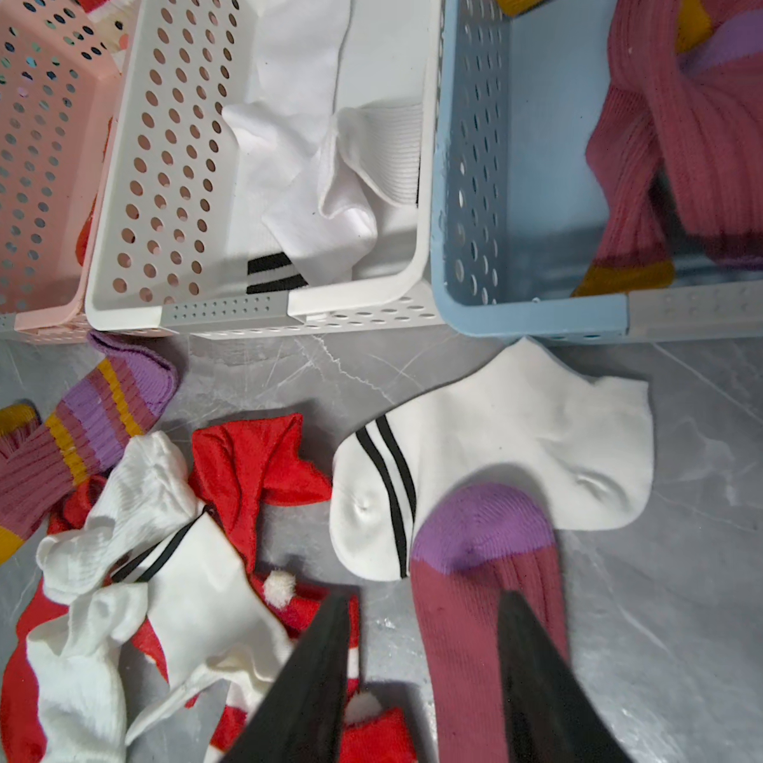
Prompt: If the blue basket at [520, 208] were knocked straight sideways toward the closer of the photo's left and right edges, which edge would it head for, left or right?
Response: right

Prompt: To get the white sock at [545, 430] farther from the gripper, should someone slide it left or right in the camera image?
Response: right

Prompt: In a horizontally flipped, selfie-style version of this photo, is the blue basket at [520, 208] on the left or right?
Response: left

Prompt: To make the centring error on the white sock at [545, 430] worse, should the camera be rotated left or right?
Response: left

